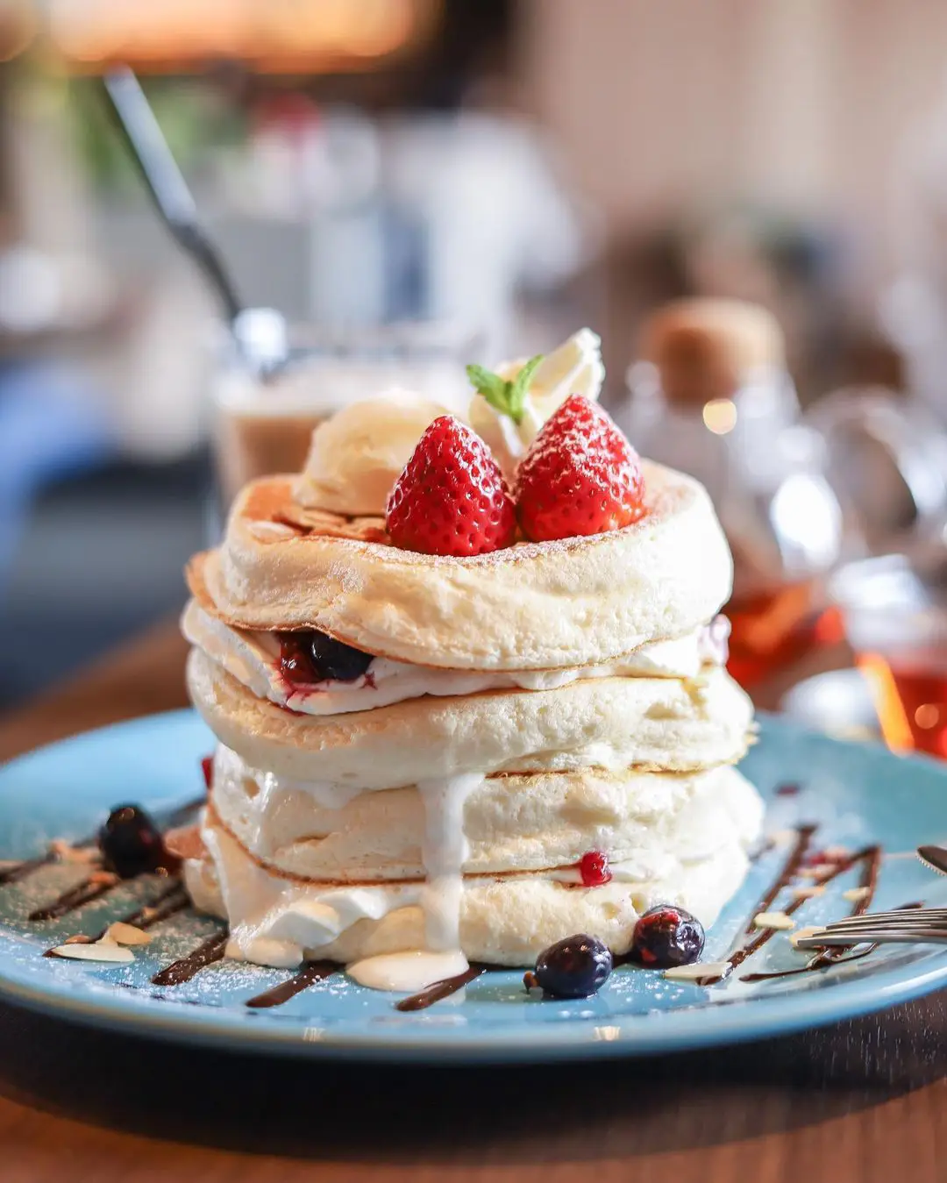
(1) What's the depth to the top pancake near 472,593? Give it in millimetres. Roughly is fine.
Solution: 452
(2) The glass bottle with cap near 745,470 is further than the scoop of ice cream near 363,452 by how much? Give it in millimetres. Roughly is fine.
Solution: 204
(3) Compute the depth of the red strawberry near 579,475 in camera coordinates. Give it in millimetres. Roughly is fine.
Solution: 477
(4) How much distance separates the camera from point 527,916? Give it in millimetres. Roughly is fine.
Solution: 467
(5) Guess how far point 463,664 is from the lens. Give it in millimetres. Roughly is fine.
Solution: 450
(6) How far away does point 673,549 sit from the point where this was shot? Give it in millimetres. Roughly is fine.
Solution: 482
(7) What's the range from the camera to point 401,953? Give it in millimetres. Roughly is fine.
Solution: 465
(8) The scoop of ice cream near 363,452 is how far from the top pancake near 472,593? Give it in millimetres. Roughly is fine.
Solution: 67
